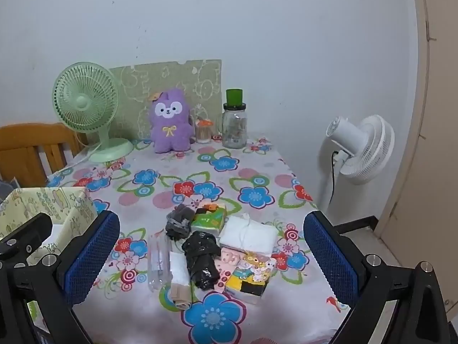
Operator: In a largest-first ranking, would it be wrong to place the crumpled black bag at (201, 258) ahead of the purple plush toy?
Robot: yes
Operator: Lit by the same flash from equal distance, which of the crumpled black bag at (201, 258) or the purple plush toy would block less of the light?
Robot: the crumpled black bag
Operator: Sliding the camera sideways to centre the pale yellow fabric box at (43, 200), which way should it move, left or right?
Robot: left
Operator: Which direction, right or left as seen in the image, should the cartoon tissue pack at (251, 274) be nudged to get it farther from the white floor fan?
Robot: left
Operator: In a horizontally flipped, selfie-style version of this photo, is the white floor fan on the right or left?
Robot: left
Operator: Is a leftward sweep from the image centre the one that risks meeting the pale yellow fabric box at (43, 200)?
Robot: yes
